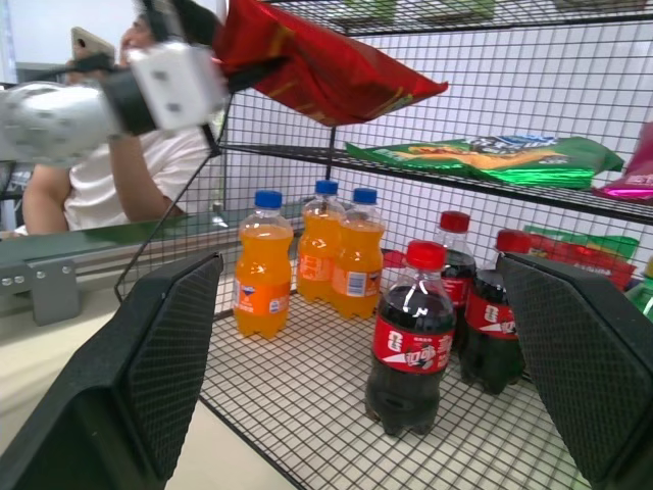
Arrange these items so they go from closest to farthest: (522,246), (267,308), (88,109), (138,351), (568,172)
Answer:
(138,351) < (568,172) < (88,109) < (522,246) < (267,308)

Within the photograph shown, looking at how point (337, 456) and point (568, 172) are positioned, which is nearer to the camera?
point (568, 172)

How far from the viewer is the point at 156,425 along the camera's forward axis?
0.214 feet

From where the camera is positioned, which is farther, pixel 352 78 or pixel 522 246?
pixel 522 246

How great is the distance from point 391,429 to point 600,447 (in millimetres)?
283

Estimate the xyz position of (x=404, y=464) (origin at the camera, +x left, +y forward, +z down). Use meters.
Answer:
(-0.063, 0.304, 0.168)

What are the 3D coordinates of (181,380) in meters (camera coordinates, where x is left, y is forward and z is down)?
(0.026, 0.074, 0.025)

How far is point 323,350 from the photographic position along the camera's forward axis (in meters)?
0.433

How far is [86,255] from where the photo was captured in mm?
454

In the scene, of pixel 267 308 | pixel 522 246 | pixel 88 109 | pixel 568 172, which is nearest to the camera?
pixel 568 172

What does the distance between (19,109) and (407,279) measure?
0.287m

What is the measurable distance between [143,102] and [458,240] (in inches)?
12.10

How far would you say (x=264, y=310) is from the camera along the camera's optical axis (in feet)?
1.395

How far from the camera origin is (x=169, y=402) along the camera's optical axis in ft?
0.228

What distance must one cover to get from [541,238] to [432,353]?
238mm

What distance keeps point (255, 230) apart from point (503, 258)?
0.336 m

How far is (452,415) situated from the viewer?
360 millimetres

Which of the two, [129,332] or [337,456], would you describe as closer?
[129,332]

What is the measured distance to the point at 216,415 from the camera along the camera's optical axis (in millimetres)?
326

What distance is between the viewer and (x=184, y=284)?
0.250ft

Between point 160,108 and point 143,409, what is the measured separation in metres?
0.228

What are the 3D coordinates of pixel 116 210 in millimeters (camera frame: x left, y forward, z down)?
(473, 918, -79)

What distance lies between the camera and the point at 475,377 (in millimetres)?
392
